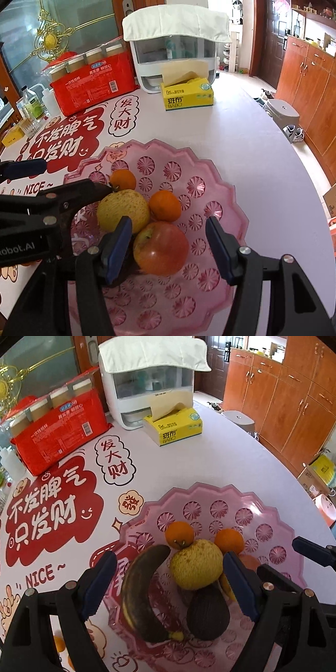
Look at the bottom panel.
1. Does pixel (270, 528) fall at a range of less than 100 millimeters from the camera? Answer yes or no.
no
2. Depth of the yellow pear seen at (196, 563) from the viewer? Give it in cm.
The depth is 17.2 centimeters.
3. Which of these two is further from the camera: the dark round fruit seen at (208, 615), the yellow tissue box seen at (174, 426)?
The yellow tissue box lies farther out.
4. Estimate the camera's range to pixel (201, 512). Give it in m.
Maybe 0.239 meters.
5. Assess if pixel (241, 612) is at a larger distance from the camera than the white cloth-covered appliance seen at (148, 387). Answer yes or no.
no
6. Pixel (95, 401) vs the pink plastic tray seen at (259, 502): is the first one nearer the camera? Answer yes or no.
no
